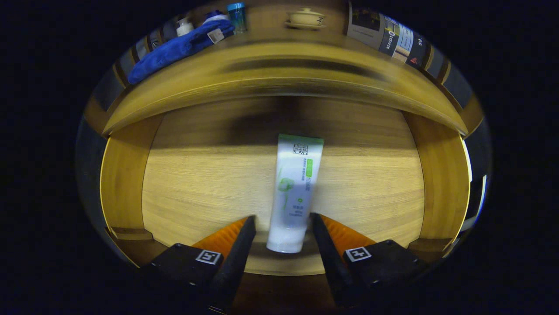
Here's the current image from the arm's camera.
1. Estimate the distance from the camera to the pulled-open drawer located at <196, 192>. Tell me briefly.
144 mm.
2. How far into the scene is the surface at <364, 184>, counting from the camera? Tell me briefly.
The surface at <364, 184> sits about 139 mm away.
3. camera to the surface at <222, 150> distance pls
Tell me briefly.
Somewhere near 154 mm.
4. How far is the pulled-open drawer located at <196, 192> away from the surface at <174, 223>? Tell me briefly.
Roughly 72 mm.
